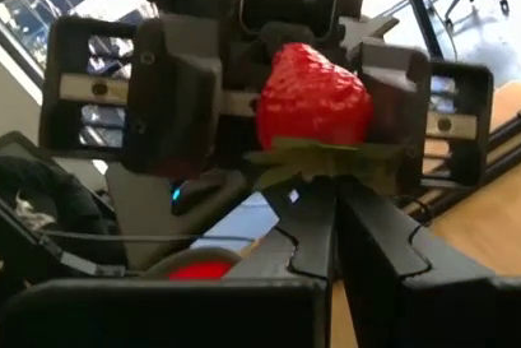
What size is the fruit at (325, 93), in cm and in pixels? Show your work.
Real span ≈ 3.0 cm
Endpoints: (260, 97), (365, 91)
Apparent span = √((365 − 260)² + (97 − 91)²) = 105 px
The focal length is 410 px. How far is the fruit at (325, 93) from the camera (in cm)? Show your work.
Depth = focal length × real span ÷ apparent span = 410 × 3.0 ÷ 105 = 11.7 cm
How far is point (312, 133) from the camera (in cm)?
10.7
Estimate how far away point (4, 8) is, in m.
3.030
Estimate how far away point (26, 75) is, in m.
3.105
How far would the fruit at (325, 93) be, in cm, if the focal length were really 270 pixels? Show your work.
Depth = focal length × real span ÷ apparent span = 270 × 3.0 ÷ 105 = 7.7 cm
